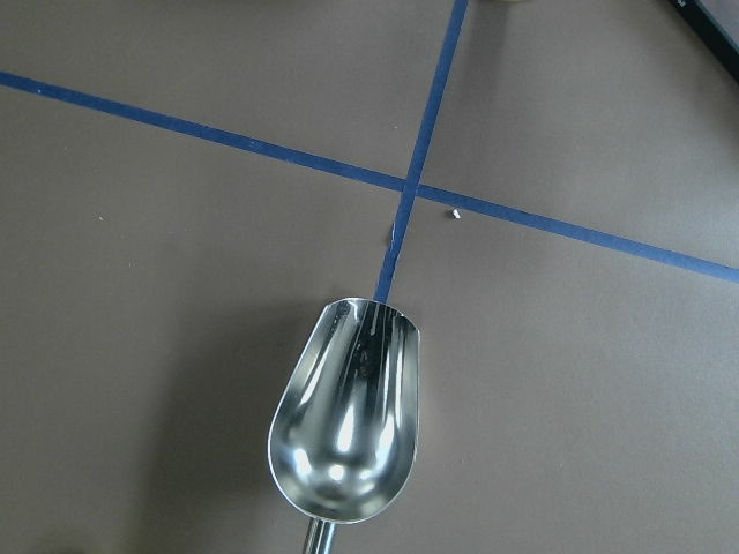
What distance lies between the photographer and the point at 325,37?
0.408 meters

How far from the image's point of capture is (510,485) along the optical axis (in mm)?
393

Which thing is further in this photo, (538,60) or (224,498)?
(538,60)

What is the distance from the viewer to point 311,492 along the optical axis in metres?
0.352

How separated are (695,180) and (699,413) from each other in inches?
6.97

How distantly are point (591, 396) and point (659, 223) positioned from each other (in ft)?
0.465

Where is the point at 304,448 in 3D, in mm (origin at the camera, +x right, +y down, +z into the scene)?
(-45, 118, 362)

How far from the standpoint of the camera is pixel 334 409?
368 millimetres

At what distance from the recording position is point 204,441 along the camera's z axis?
1.274ft

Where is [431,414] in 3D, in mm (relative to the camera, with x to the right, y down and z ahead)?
(45, 103, 395)

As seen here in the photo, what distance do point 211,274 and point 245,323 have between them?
4.4cm

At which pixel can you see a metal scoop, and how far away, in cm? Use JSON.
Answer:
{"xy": [344, 420], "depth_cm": 36.7}

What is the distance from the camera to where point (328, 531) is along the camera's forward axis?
1.184 ft

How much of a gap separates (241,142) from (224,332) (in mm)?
143

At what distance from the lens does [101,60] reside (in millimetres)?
403

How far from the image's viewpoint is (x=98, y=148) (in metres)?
0.399
